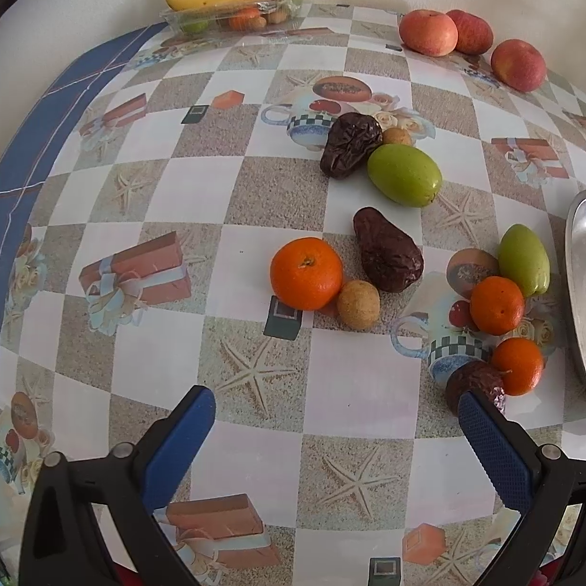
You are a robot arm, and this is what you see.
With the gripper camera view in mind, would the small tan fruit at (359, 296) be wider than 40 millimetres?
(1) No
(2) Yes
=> 1
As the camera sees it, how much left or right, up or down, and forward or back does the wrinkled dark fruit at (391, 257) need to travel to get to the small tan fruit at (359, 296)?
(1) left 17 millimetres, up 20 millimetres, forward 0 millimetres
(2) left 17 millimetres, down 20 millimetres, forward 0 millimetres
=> 2
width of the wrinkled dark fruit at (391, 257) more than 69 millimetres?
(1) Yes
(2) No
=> 2
